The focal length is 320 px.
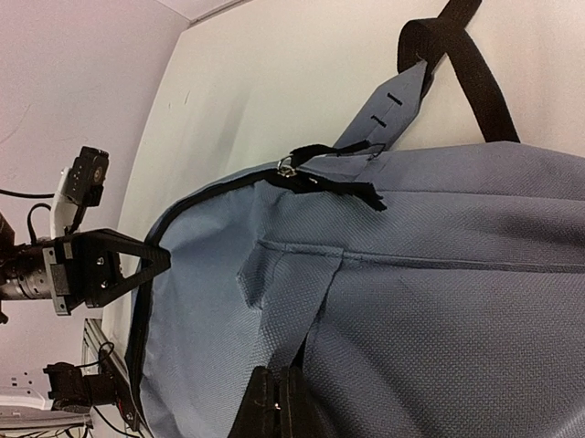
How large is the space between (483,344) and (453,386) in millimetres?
21

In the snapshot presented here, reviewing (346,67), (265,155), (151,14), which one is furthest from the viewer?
(151,14)

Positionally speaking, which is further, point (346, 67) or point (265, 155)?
point (265, 155)

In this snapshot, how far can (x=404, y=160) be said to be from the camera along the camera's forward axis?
20.9 centimetres

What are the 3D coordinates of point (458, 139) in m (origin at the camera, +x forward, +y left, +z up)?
(0.222, -0.139, 0.065)

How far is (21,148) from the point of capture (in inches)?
17.39

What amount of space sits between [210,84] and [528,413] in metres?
0.532

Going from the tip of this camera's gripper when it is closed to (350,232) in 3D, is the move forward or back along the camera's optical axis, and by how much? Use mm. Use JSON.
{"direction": "forward", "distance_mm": 87}

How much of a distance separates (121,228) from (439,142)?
60.5cm

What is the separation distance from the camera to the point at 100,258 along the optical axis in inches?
9.55

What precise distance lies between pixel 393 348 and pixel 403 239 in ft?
0.211

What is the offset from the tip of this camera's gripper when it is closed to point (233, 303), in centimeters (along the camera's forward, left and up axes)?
(9.9, 3.5, -0.2)

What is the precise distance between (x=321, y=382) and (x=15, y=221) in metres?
0.648

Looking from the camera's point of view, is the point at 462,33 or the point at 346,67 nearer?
the point at 462,33

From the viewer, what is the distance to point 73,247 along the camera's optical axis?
0.221 m

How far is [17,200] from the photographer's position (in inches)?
18.02

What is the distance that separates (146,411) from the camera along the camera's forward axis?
232 mm

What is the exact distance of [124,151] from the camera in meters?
0.608

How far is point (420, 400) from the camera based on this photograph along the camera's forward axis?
0.098 meters

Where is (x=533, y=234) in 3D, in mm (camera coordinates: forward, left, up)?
(128, -127, -8)

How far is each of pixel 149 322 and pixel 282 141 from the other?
0.772ft

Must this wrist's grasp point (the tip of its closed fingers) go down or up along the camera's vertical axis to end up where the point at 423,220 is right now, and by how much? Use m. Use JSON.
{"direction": "up", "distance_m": 0.051}

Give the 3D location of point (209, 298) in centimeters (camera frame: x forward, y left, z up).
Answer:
(21.5, 5.4, -5.6)

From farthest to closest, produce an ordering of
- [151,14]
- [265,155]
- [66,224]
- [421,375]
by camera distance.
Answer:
[151,14], [265,155], [66,224], [421,375]

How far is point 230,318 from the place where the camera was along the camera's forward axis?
0.188 meters

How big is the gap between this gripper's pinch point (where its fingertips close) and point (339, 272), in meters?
0.080

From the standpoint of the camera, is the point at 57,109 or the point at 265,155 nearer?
the point at 265,155
